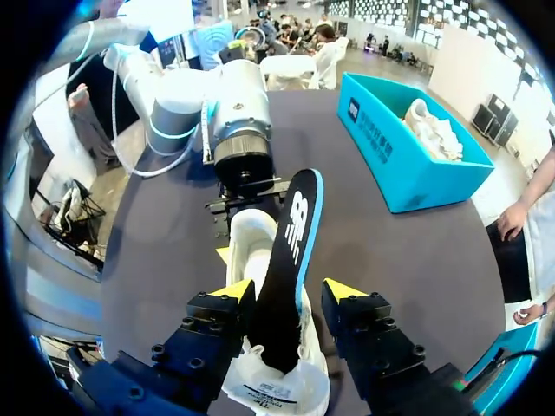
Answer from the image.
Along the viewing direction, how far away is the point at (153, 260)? 0.261 m
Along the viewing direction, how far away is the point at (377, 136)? 0.309 m
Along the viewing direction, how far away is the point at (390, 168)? 0.289 m
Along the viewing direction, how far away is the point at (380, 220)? 0.301 m
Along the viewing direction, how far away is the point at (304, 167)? 0.367 m
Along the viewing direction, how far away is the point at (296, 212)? 0.155 m
